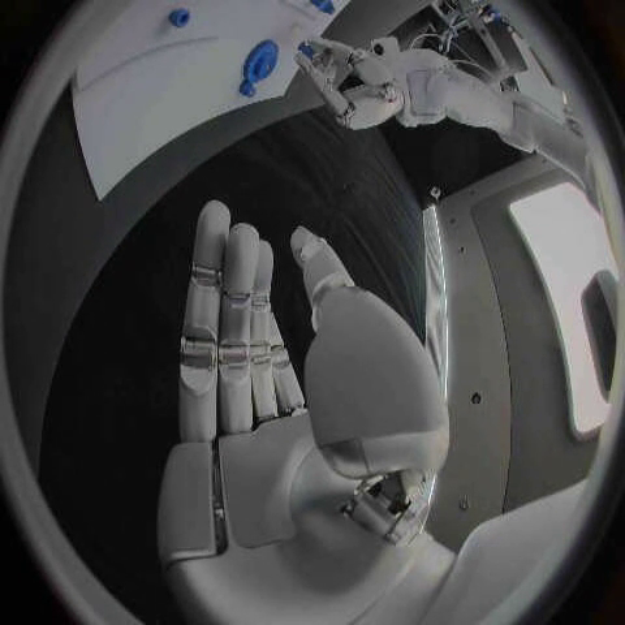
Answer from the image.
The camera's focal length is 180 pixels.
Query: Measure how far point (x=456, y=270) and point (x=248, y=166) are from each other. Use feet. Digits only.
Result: 8.3
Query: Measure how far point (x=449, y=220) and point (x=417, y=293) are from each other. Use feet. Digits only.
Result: 5.1
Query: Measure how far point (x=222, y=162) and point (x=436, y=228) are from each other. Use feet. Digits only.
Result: 10.5
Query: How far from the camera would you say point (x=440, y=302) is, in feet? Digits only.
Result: 6.1
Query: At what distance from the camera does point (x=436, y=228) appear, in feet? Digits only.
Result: 7.6
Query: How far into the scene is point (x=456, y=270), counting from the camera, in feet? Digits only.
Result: 5.8
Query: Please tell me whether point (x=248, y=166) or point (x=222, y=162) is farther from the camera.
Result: point (x=248, y=166)
